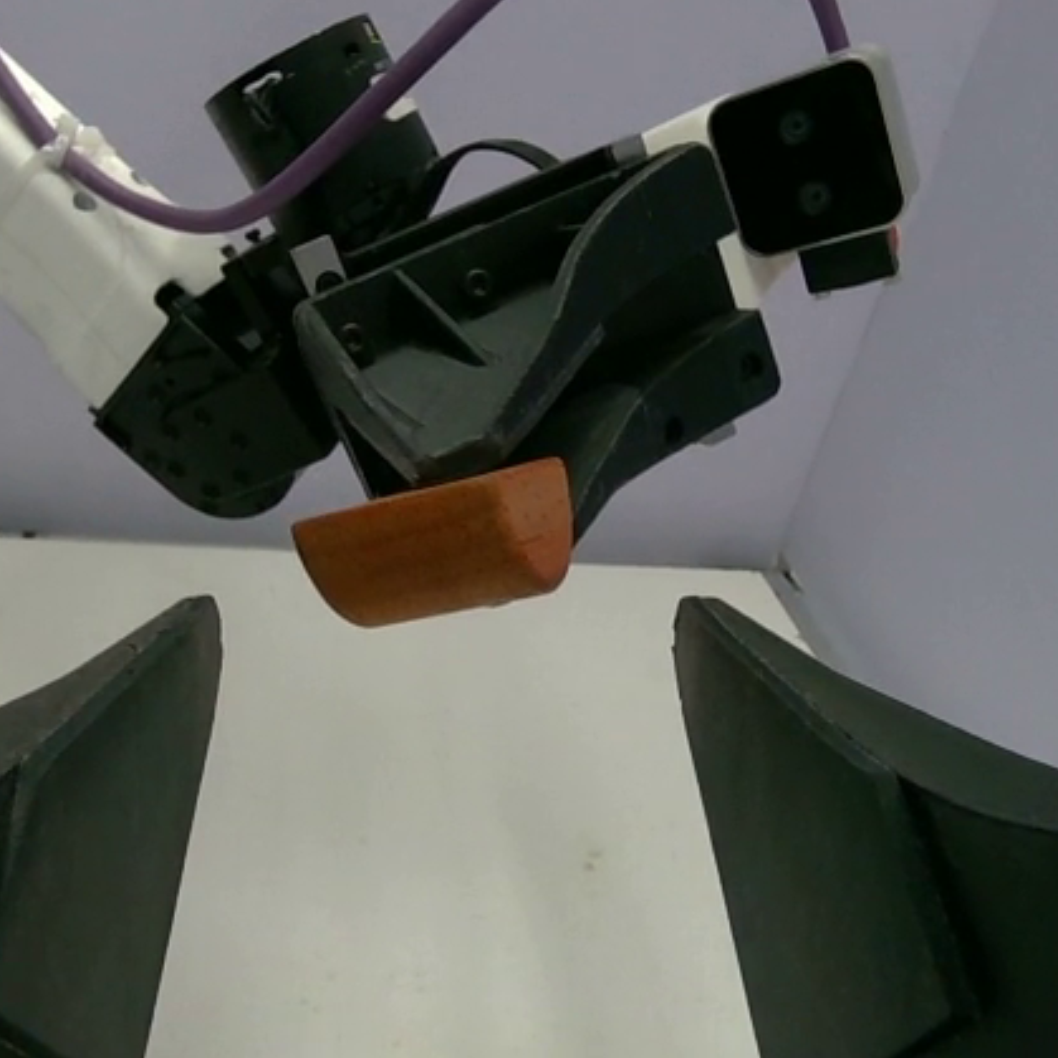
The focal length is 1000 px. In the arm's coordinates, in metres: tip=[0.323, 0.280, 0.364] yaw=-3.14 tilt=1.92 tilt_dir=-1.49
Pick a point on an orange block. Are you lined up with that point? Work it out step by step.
Orange block: pixel (473, 544)
Where the gripper would land, going straight down: (458, 591)
Error right in the image: about 0.000 m
Error up in the image: about -0.006 m, after correcting for the viewing angle (in raw pixels, the point is above the landing spot)
Image right, in the arm's axes = (cos(yaw), sin(yaw)) = (cos(-3.14), sin(-3.14)) = (-1.000, -0.002)
Image up, in the arm's axes = (-sin(yaw), cos(yaw)) = (0.002, -1.000)
Move = error right * image right + error up * image up = 0.000 * (-1.000, -0.002) + (-0.006) * (0.002, -1.000) = (0.000, 0.006) m
Target = tip + move = (0.323, 0.280) + (0.000, 0.006) = (0.323, 0.286) m
Distance to move = sqrt(0.000^2 + 0.006^2) = 0.006 m
Lined up (within 0.02 m)? 0.006 < 0.02, so yes
